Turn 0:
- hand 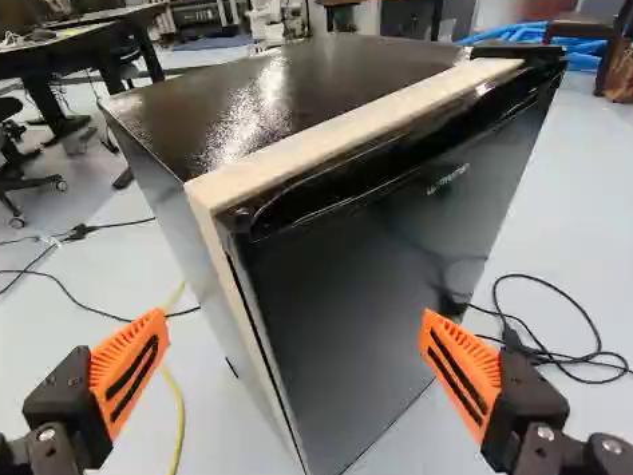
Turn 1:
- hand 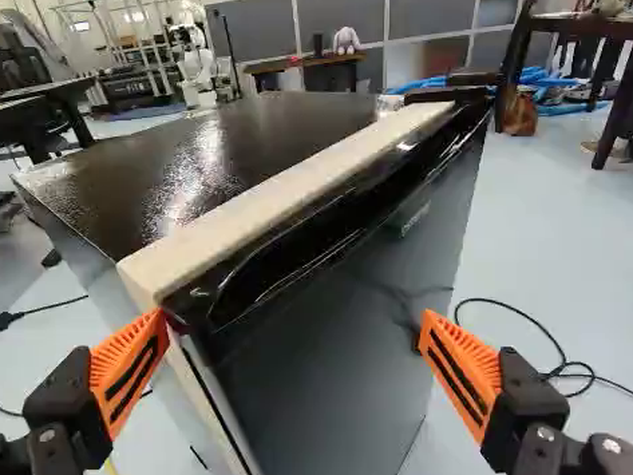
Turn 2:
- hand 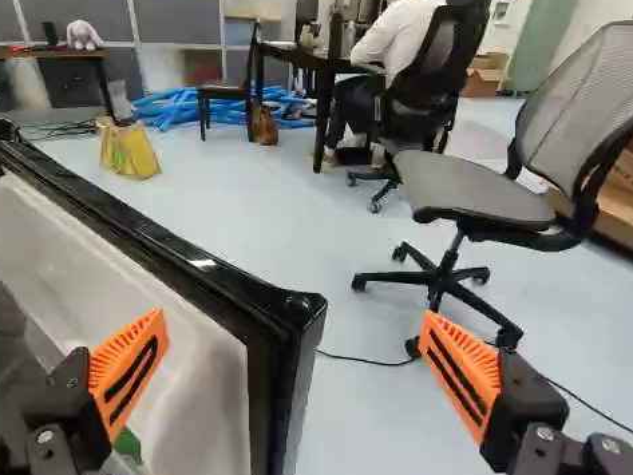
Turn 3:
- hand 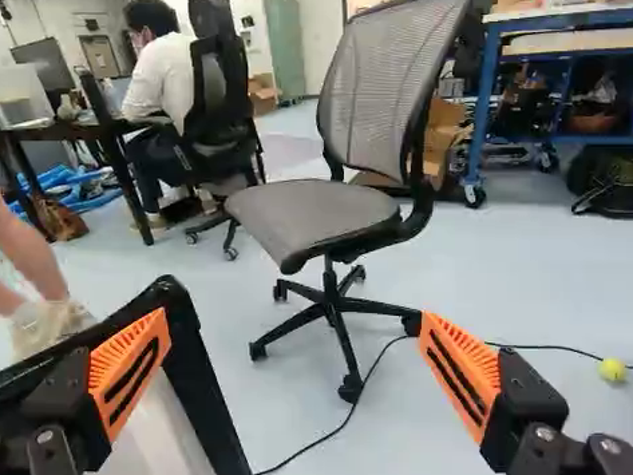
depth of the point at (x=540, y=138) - 73.9 inches
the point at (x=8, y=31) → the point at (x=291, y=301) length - 325.5 inches
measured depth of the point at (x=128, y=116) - 59.0 inches
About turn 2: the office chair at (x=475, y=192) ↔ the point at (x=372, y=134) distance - 44.2 inches
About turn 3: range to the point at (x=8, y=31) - 222.6 inches
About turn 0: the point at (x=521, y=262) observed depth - 48.9 inches
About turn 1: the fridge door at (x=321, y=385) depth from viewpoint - 11.0 inches
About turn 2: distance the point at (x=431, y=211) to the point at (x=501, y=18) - 251.5 inches
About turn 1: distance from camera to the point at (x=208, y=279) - 7.0 inches
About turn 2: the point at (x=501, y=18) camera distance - 216.7 inches
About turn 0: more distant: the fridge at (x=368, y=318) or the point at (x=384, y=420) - the point at (x=384, y=420)
